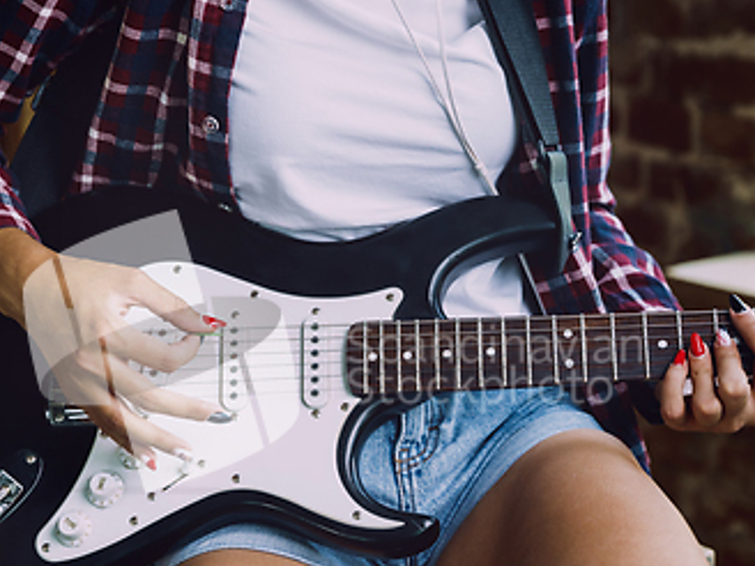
Prompt: Could a parallel gripper set to 10 cm close around the white pickguard near (258, 406)?
Response: nope

Prompt: For the log: distance between the black guitar body near (56, 456) and the white pickguard near (258, 406)? Roughly is fine. Answer in a sentence.
Response: The actual distance between the black guitar body near (56, 456) and the white pickguard near (258, 406) is close to 14 cm.

